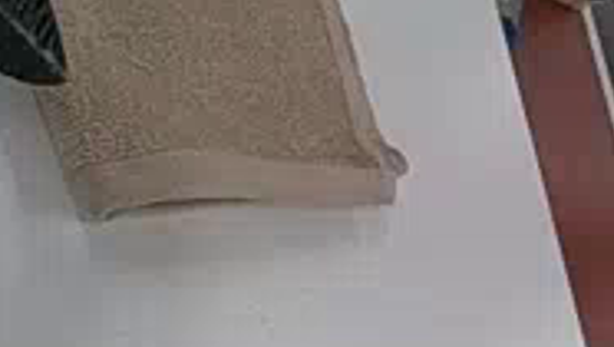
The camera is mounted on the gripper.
the point at (206, 8) z-depth - 0.31 m
nearer the camera, the towel at (186, 31) or the point at (463, 338) - The towel at (186, 31)
distance camera to the point at (496, 345) - 0.38 m
the point at (295, 117) depth estimate - 0.32 m
the point at (496, 345) distance from the point at (80, 312) - 0.23 m
the point at (80, 312) vs the point at (605, 239) farther - The point at (605, 239)
